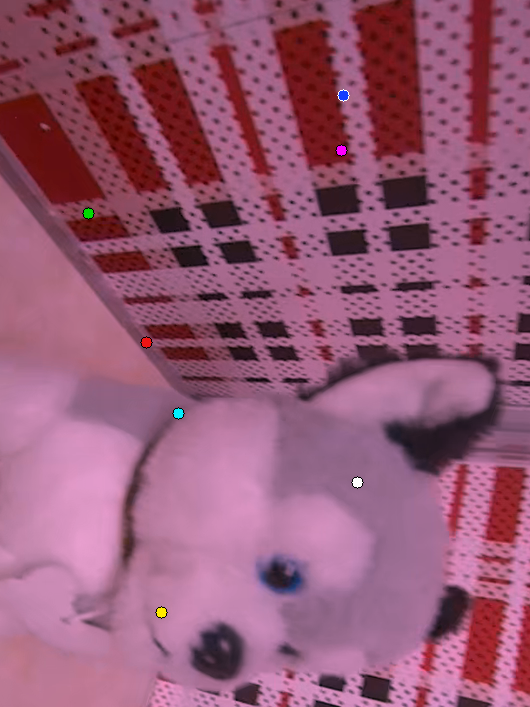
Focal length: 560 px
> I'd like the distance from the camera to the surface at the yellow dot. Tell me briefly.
Around 16.0 centimeters.
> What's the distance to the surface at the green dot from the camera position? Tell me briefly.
40.7 centimeters.
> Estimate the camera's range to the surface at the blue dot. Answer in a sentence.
I'd estimate 31.9 centimeters.
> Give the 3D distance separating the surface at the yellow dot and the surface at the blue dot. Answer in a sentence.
I get 25.7 centimeters.
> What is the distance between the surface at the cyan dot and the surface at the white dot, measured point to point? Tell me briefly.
Just about 8.2 centimeters.
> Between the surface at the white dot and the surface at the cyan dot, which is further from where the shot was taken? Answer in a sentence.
The more distant is the surface at the cyan dot.
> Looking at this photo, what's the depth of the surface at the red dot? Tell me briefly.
Depth: 51.9 centimeters.
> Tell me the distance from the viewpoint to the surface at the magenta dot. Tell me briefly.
Maybe 34.1 centimeters.
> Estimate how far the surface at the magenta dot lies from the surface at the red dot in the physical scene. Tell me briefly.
Around 24.0 centimeters, point to point.
